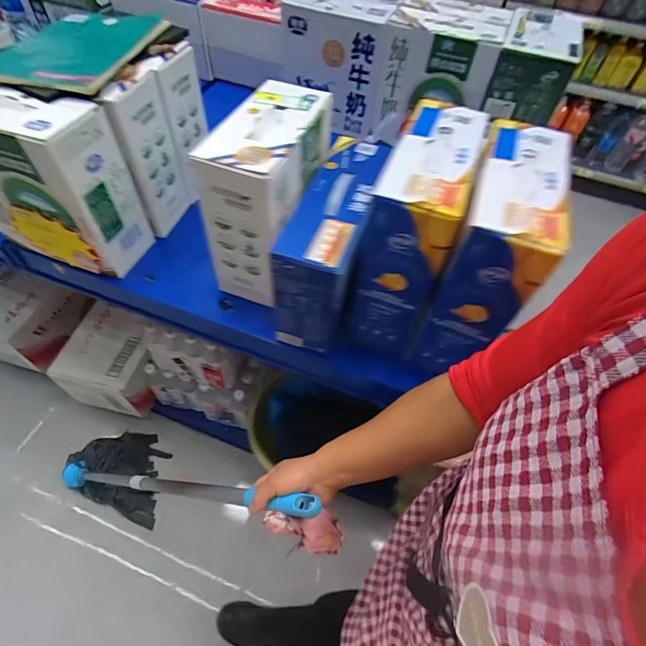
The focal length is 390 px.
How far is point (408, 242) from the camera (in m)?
0.566
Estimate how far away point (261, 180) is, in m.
0.626
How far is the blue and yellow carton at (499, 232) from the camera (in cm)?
60.0
